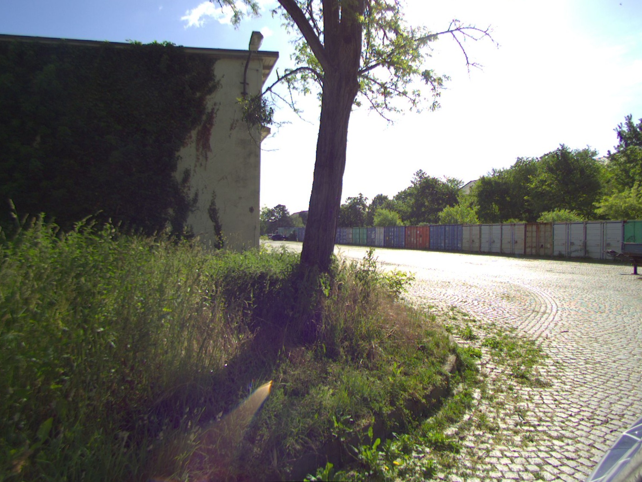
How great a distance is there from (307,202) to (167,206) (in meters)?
4.86

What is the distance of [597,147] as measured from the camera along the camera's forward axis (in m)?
67.7

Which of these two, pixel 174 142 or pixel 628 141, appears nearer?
pixel 174 142

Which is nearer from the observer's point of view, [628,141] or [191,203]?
[191,203]

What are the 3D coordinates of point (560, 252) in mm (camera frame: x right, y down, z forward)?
(17277, 792, 29026)

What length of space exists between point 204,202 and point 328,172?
5.00 meters

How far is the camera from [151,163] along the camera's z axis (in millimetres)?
9014

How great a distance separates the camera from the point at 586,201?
4509 cm

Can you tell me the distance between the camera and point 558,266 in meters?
21.3

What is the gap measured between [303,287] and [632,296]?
9.89 metres

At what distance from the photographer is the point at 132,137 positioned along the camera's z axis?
8704 millimetres

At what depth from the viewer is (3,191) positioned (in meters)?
7.67

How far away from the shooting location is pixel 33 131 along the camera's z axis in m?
8.24

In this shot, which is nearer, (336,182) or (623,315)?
(336,182)

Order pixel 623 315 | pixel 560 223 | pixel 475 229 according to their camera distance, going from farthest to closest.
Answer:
pixel 475 229 > pixel 560 223 > pixel 623 315

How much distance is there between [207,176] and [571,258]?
26.7 meters

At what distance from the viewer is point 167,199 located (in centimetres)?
926

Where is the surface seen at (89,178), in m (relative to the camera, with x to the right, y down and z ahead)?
(-5.08, -1.32, 8.65)

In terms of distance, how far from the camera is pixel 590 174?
47742 mm

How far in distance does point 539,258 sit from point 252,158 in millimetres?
25017

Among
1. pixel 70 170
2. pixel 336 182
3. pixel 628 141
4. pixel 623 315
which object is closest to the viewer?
pixel 336 182

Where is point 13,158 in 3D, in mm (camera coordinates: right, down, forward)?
(-6313, -1622, 8061)

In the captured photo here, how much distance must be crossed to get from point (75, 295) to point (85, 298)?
160 mm
